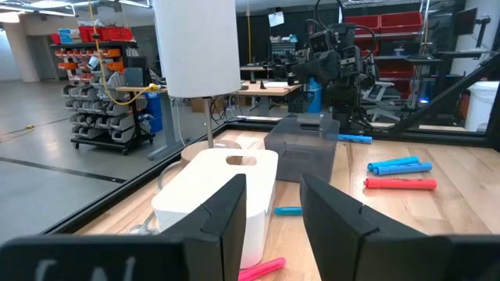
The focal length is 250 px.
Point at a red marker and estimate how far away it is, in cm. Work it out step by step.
Location: (408, 183)
Edges: (364, 183), (436, 184)
Size in the image = √((436 - 364)² + (184 - 183)²) = 72 px
Actual size ≈ 12.3 cm
Depth = focal length · actual size / size in the image = 250 · 12.3 / 72 = 42.7 cm
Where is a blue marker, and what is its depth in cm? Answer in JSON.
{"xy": [420, 167], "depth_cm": 51.2}
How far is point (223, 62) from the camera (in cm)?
49.1
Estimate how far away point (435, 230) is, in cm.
35.4
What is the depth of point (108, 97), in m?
2.711
